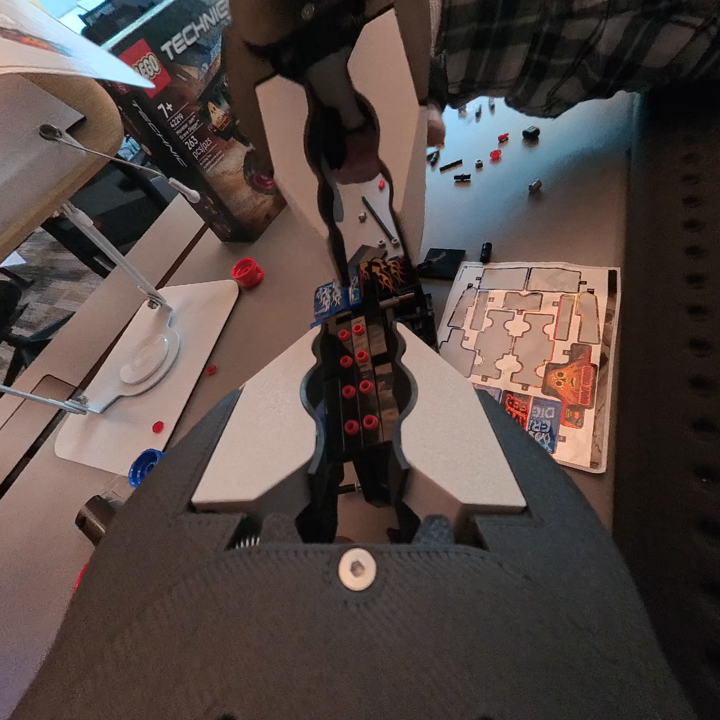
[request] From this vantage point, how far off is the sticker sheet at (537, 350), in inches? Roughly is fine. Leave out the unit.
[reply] 8
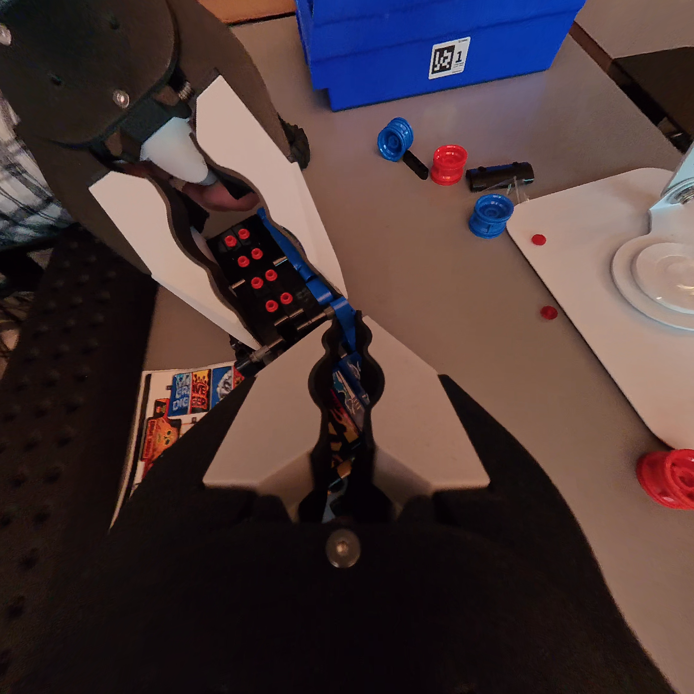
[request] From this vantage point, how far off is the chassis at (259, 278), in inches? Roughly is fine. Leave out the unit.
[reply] 6
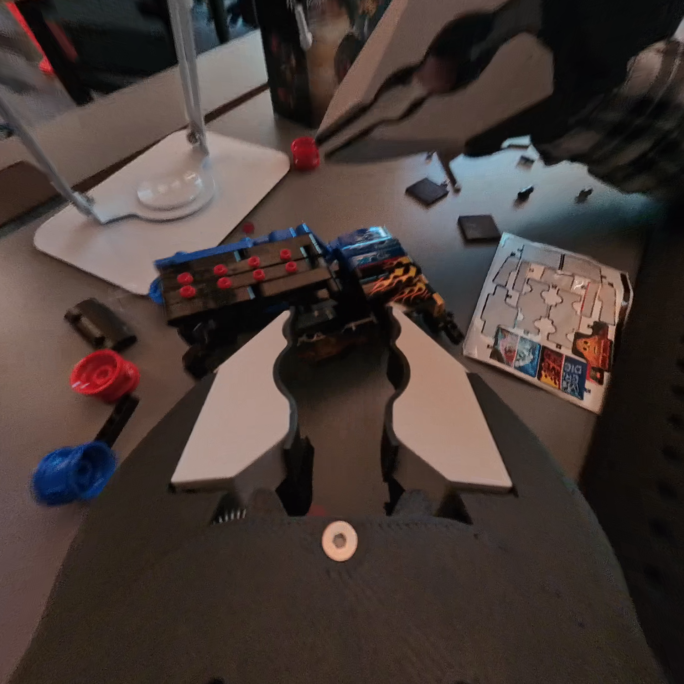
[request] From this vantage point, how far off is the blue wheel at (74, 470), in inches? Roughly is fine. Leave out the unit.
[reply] 6
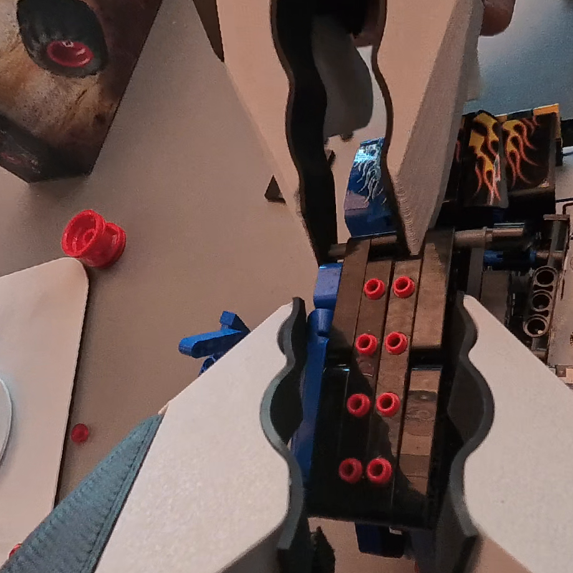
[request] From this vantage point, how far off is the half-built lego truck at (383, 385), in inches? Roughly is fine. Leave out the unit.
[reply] 5
